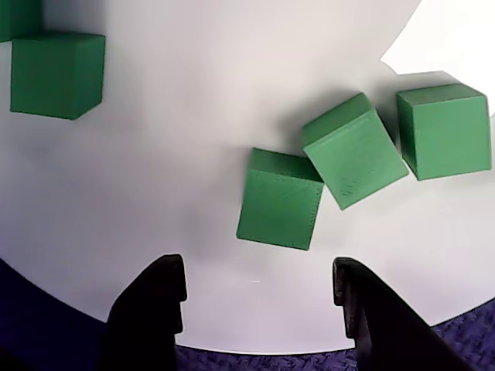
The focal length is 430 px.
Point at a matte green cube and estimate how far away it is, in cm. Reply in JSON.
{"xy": [348, 144], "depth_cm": 10.9}
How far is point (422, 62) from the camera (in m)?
0.118
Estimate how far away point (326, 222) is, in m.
0.133
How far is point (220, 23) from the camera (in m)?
0.116
